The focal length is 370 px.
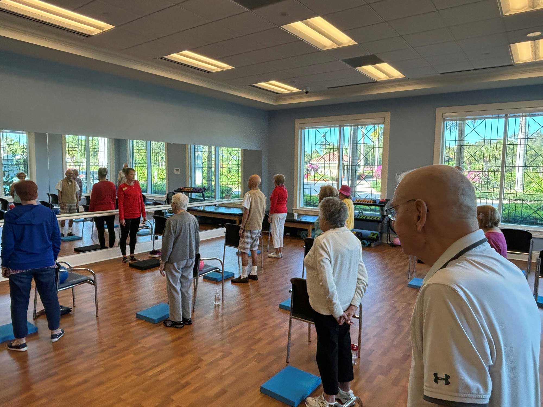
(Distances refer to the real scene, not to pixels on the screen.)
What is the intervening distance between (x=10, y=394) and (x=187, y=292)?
1.60 meters

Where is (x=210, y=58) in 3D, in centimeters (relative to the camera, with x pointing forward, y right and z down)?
(573, -95, -227)

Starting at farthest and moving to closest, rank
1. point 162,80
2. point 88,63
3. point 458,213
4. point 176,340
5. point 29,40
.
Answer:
1. point 162,80
2. point 88,63
3. point 29,40
4. point 176,340
5. point 458,213

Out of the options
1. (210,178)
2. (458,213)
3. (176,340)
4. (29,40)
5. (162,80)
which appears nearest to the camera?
(458,213)

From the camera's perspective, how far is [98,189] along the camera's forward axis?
604 cm

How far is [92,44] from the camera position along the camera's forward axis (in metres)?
5.02

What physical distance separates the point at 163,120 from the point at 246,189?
291 centimetres

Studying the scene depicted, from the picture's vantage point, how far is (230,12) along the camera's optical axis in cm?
392

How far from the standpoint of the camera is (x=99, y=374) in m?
2.89

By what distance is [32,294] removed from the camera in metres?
4.52

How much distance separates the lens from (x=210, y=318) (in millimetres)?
3977

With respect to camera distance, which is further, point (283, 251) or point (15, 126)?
point (283, 251)

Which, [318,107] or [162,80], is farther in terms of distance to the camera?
[318,107]

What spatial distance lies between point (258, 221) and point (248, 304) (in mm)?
1233

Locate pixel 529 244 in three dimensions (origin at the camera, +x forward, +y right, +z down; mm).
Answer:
(4887, 3454, 550)

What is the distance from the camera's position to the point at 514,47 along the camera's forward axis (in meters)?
5.14

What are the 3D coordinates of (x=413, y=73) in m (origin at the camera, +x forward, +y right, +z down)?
(6.41, 2.49, -2.28)

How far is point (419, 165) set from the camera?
26.4 feet

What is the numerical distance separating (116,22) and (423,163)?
250 inches

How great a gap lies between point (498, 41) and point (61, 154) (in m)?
6.41

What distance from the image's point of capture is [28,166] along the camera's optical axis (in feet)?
17.5

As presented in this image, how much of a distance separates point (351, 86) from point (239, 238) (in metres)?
4.30

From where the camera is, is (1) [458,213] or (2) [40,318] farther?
(2) [40,318]
